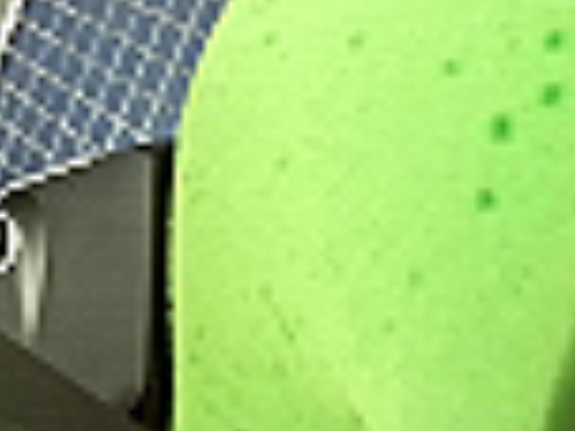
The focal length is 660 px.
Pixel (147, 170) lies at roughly 0.522 m from the camera.
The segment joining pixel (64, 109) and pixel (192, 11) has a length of 0.268 m.
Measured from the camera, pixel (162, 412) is 0.483 m away.
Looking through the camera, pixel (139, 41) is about 0.924 m away.
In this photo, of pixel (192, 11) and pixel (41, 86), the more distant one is pixel (41, 86).
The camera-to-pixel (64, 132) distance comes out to 0.998 m.
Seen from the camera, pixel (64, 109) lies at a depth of 1.001 m.
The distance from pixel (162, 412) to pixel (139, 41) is 0.594 m.
